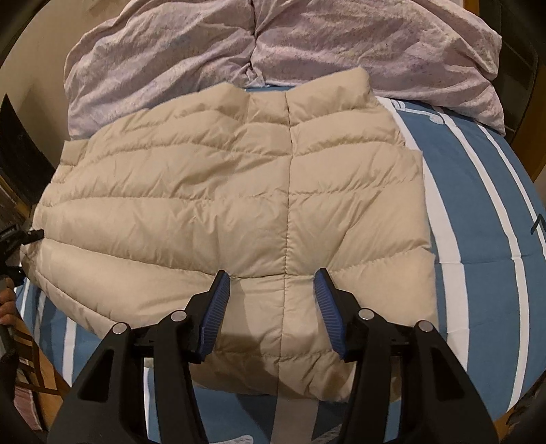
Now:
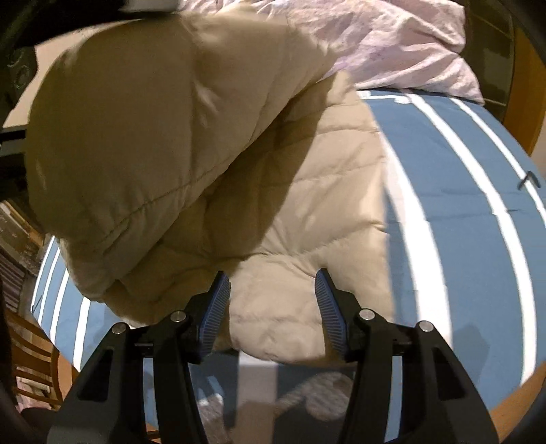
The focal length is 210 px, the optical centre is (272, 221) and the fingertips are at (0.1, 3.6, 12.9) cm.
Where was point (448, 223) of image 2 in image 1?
[476, 267]
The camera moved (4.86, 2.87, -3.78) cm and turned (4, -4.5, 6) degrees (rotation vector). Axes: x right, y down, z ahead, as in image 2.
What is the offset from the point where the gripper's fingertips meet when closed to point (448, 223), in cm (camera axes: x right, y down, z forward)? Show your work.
Same point in image 1: (476, 267)
Lens distortion: too large to triangulate
Estimated depth ≈ 14.6 cm
Right of the camera ≈ 16.5 cm
Down from the camera ≈ 0.2 cm
From the fingertips = (right, down, depth) − fingertips = (16.5, 0.2, 14.6) − (0.1, 3.6, 12.9) = (16.4, -3.4, 1.7) cm
Is that point where the fingertips would close? no
